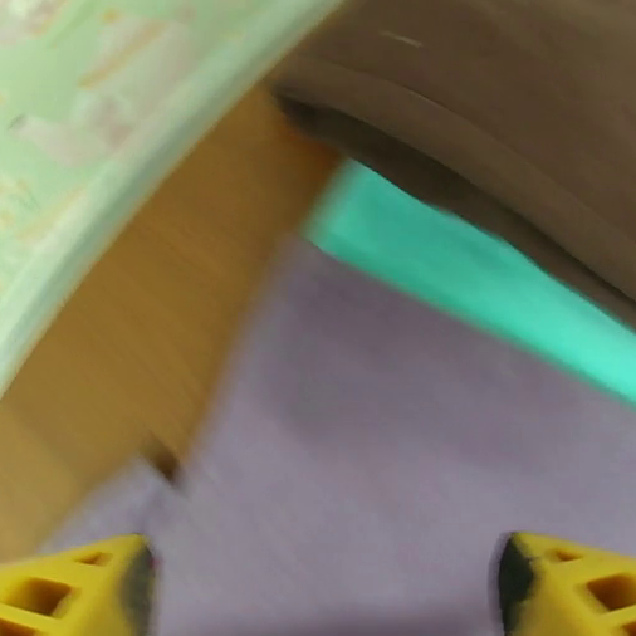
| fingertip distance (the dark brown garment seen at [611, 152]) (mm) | 180 |
